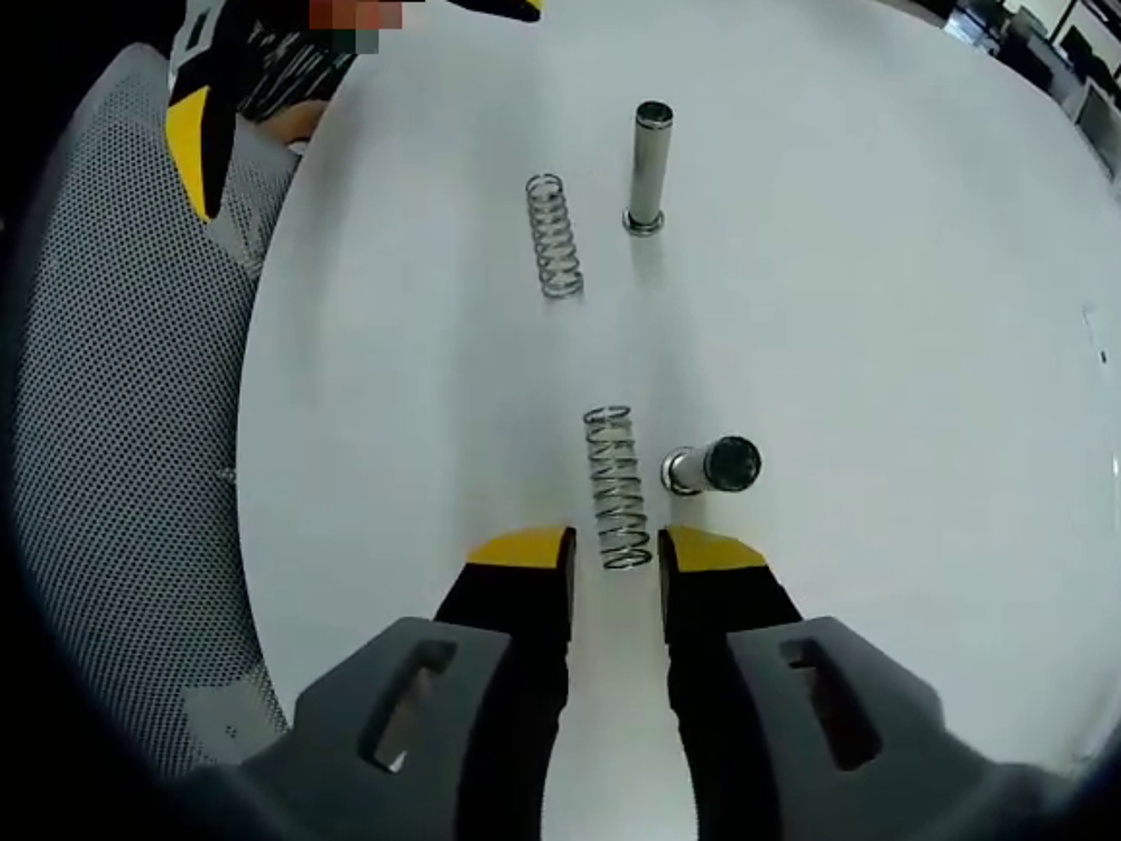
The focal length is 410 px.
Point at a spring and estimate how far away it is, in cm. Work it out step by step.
Position in the image: (607, 424)
Edges: (591, 491), (641, 483)
Apparent size = sqrt((641 - 591)^2 + (491 - 483)^2) = 51 px
Physical size ≈ 1.7 cm
Distance from the camera = focal length * physical size / apparent size = 410 * 1.7 / 51 = 13.7 cm
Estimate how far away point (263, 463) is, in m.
0.133
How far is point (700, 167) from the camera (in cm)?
18.5
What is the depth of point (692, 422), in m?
0.142
